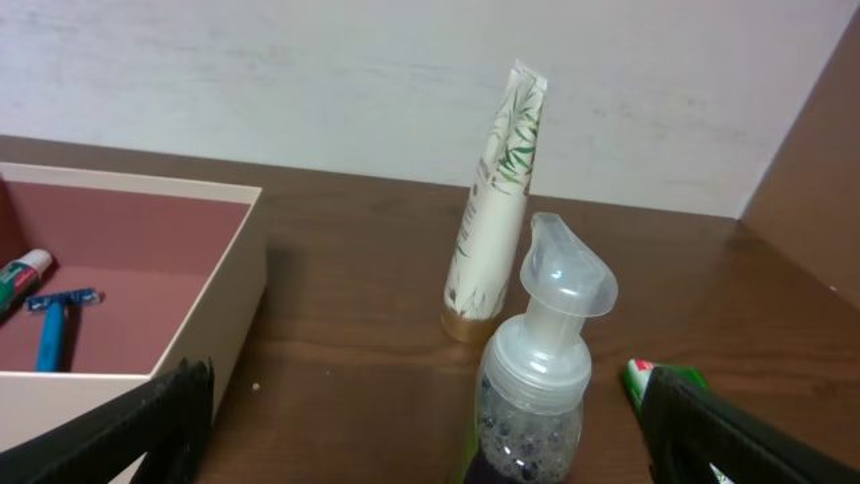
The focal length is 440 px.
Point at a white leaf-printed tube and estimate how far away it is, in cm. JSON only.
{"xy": [495, 202], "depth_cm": 28.9}
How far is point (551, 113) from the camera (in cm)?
57.8
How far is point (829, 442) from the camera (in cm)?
31.7
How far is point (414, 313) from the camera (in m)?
0.375
